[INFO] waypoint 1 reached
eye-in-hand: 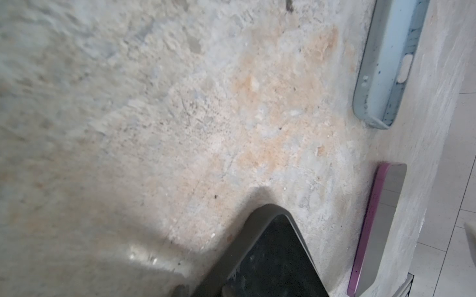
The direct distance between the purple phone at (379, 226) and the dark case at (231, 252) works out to 0.233 m.
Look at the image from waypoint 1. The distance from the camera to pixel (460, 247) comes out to 0.551 m.
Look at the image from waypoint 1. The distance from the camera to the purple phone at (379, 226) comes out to 0.265 m.
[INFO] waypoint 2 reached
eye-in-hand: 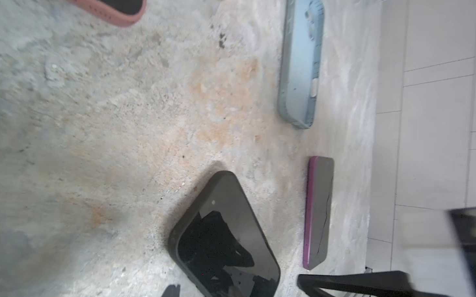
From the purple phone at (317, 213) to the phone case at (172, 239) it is 0.243 m.
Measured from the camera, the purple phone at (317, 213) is 0.318 m away.
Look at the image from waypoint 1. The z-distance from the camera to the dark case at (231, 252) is 0.100 m.
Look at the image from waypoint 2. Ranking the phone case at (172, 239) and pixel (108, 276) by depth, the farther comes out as the phone case at (172, 239).
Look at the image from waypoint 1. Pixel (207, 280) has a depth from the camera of 0.092 m.
